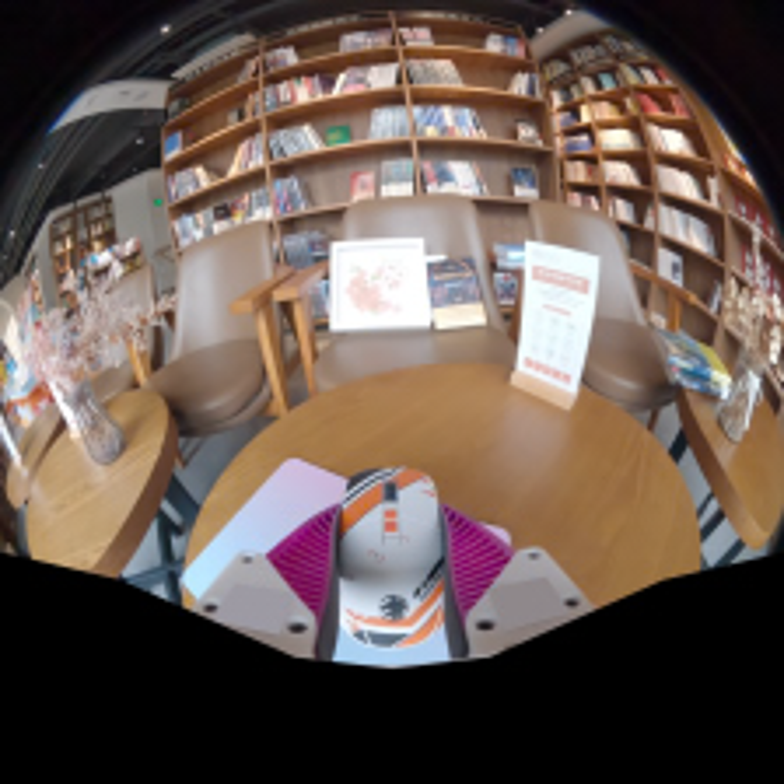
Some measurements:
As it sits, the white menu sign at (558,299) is 20.4cm tall.
